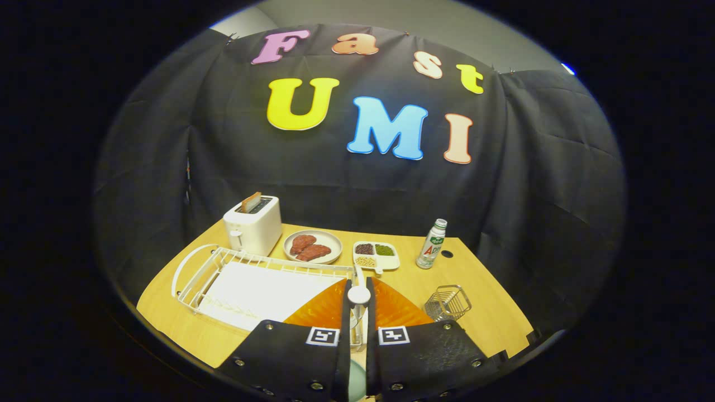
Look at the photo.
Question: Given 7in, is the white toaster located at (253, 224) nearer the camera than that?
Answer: No.

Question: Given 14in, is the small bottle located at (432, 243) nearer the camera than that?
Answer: No.

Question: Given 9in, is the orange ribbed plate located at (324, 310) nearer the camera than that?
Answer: Yes.

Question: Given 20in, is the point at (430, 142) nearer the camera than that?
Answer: No.

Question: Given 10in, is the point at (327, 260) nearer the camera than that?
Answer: No.

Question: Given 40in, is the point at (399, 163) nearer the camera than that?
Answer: Yes.

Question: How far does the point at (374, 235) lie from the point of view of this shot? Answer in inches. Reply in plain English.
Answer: Measured from the camera, the point at (374, 235) is 30.4in away.

